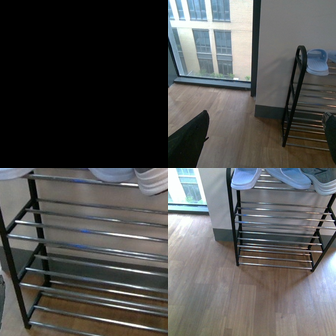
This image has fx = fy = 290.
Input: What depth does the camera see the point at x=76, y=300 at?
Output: About 95.3 centimetres
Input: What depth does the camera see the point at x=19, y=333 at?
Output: About 89.6 centimetres
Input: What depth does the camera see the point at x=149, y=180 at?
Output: About 43.7 centimetres
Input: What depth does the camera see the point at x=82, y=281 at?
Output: About 100.3 centimetres
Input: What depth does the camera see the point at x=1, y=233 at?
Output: About 73.5 centimetres
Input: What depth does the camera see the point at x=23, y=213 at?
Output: About 76.4 centimetres
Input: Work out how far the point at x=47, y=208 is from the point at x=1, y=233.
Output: About 17.1 centimetres
